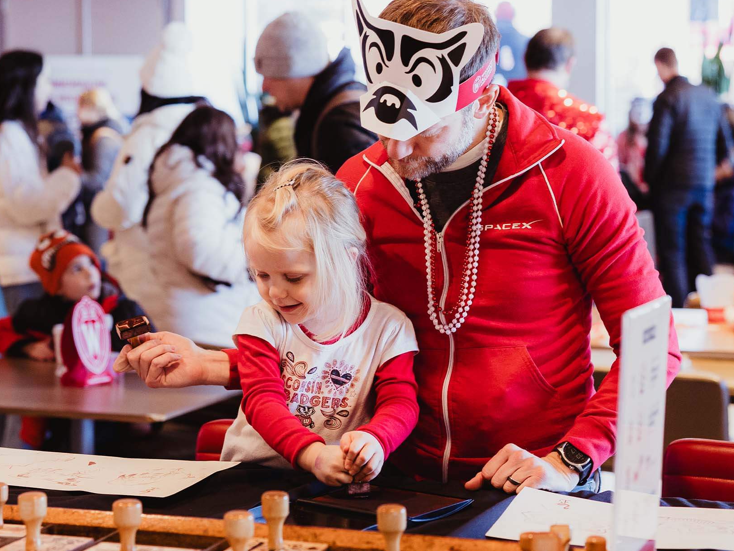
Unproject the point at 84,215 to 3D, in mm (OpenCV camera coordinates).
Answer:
(-1735, -365, 6168)

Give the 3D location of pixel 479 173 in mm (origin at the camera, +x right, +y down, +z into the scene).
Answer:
(185, -169, 1704)

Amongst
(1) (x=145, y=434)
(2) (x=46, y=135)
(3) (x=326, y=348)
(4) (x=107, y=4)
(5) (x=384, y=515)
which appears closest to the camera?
(5) (x=384, y=515)

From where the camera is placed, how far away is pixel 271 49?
339 cm

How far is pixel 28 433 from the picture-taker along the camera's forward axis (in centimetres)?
341

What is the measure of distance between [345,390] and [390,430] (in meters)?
0.14

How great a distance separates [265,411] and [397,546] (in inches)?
20.8

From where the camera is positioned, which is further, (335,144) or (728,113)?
(728,113)

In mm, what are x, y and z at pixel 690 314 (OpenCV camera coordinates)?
(1184, 143, 3821)

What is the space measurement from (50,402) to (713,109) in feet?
17.4

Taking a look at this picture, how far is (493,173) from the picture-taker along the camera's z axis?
170cm

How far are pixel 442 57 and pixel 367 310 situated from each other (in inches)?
17.3

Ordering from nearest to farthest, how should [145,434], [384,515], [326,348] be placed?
[384,515] < [326,348] < [145,434]

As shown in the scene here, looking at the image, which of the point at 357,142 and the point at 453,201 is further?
the point at 357,142

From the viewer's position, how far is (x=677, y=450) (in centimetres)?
178

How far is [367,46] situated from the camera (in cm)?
163

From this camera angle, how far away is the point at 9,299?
14.7 ft

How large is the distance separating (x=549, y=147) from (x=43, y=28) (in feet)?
32.7

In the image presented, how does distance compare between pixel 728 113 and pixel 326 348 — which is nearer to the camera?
pixel 326 348

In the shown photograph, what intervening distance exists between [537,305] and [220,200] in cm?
218

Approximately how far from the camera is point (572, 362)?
5.72ft

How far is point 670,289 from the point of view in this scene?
6.87 meters

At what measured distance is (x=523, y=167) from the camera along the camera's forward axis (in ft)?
5.50
